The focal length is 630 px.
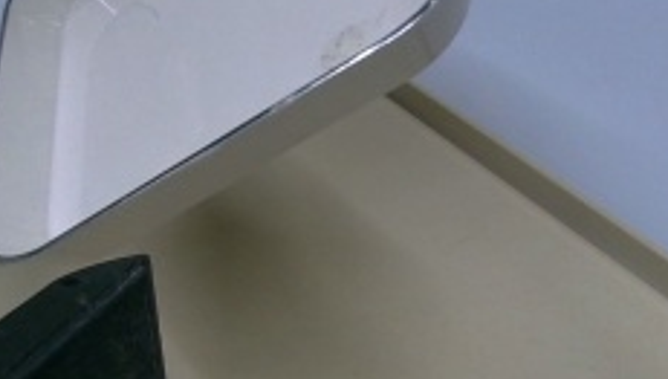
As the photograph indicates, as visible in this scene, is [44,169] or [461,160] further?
[461,160]

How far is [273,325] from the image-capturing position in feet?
0.751

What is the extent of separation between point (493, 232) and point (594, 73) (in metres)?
0.119

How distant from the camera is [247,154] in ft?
0.514

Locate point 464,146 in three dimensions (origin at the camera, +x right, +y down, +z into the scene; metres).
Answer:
(0.058, -0.019, 0.273)

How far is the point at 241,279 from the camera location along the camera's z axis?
0.808 feet

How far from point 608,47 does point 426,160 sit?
126 mm

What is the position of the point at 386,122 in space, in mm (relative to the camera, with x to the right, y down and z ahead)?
(25, -31, 298)

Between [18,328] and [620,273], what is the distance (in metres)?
0.203

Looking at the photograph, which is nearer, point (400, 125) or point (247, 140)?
point (247, 140)

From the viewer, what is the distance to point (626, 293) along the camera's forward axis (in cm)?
21.2

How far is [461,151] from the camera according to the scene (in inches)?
10.81

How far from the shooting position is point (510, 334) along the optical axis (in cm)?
20.9

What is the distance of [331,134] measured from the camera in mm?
299

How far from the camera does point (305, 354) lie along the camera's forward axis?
218mm

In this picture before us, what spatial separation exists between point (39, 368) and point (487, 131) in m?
0.225

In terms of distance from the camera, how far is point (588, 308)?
0.692 feet

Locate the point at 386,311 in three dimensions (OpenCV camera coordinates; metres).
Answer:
(0.019, 0.044, 0.225)

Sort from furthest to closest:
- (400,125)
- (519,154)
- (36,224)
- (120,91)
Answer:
1. (400,125)
2. (519,154)
3. (120,91)
4. (36,224)

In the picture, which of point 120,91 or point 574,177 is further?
point 574,177

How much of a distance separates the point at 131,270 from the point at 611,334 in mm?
174

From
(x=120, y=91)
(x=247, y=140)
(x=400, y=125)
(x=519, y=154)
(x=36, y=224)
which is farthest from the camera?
(x=400, y=125)
